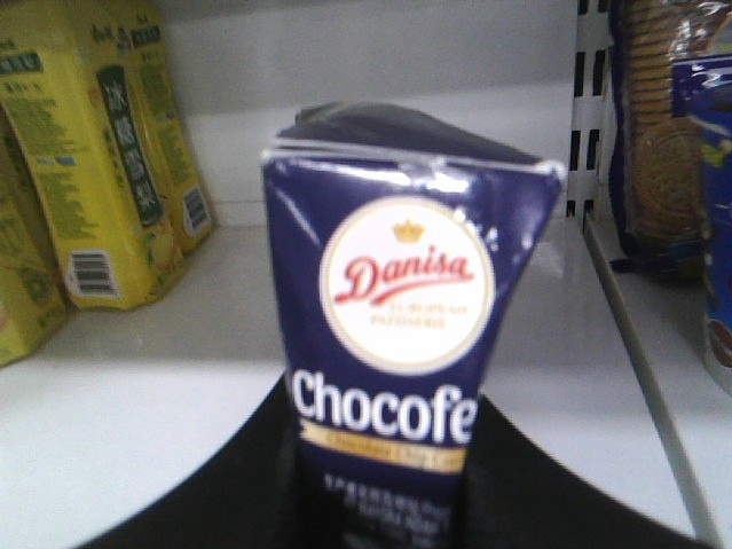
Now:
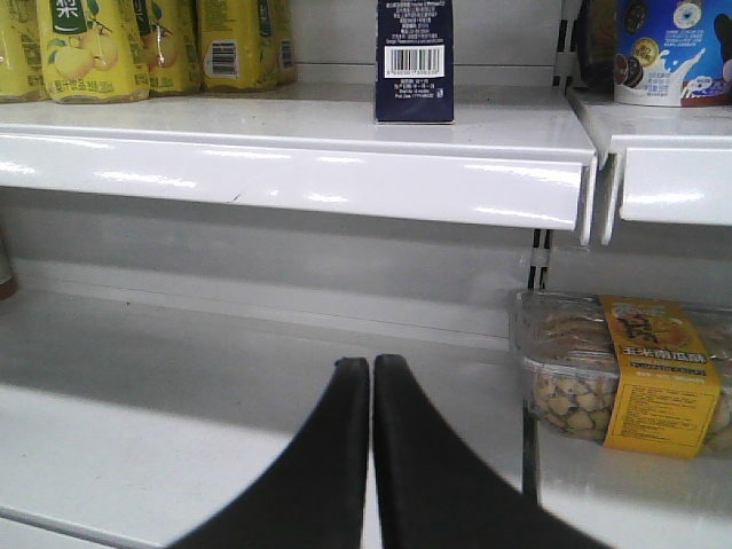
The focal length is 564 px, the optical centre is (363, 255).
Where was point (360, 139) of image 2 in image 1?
out of view
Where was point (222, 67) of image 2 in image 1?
[93, 285]
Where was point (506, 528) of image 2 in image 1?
on the gripper
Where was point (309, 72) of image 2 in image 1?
[235, 214]
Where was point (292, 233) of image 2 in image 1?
hidden
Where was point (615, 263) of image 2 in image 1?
hidden
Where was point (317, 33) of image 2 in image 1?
[235, 166]
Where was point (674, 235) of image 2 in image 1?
out of view
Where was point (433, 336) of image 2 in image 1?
hidden
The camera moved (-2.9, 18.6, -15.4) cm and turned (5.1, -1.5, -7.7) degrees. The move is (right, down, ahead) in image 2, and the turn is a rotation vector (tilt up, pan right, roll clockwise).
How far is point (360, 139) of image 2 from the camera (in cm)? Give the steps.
Same point in image 1: out of view, so can't triangulate
Depth ≈ 26.3 cm
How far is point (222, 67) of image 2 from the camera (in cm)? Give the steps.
Same point in image 1: (93, 285)
Lens distortion: small
Corrected for the turn = (93, 285) rotated by (-5.1, 1.5, 7.7) degrees = (104, 299)
Shift in y = 299 - 67 = 232 px
Pixels from centre = 299 - 255 = 44 px
Depth = (focal length · move down - pixels from centre · move ahead) / shift = (564 · 18.6 - 44 · (-15.4)) / 232 = (10490.4 - (-677.6)) / 232 = 11168 / 232 = 48.1 cm
